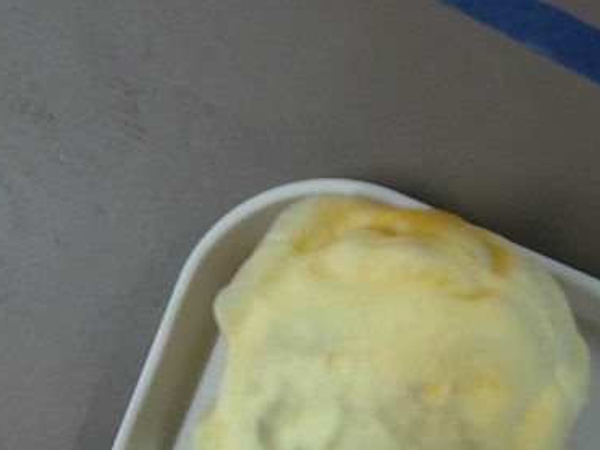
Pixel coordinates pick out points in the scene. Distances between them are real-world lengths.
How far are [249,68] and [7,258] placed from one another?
0.071m

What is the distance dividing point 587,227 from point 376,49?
0.059 meters

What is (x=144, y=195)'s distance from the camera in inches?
6.83

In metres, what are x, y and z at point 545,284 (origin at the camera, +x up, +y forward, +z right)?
(-0.010, 0.126, 0.042)

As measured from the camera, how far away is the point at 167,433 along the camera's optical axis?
0.174 meters

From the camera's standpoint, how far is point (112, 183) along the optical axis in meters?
0.174

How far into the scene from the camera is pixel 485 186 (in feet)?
0.525

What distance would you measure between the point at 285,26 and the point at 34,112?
6.0cm

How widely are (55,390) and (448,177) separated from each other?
104 millimetres

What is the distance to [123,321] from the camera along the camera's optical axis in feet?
0.580

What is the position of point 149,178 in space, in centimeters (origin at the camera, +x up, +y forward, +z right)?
(1.0, 17.3, -3.3)

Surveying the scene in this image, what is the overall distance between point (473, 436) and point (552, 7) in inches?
3.62

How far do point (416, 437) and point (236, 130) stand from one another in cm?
8.2

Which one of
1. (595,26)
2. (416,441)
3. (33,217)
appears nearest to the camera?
(416,441)

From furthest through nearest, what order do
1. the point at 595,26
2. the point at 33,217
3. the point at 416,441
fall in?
1. the point at 33,217
2. the point at 595,26
3. the point at 416,441

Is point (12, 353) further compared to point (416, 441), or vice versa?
point (12, 353)

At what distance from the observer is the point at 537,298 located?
12.1 centimetres

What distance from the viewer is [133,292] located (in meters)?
0.176

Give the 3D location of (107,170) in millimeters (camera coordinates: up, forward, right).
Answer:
(12, 174, -43)

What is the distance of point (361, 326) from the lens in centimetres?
12.0

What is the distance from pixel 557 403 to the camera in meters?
0.119

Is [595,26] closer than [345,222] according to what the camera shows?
No

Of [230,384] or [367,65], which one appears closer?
[230,384]
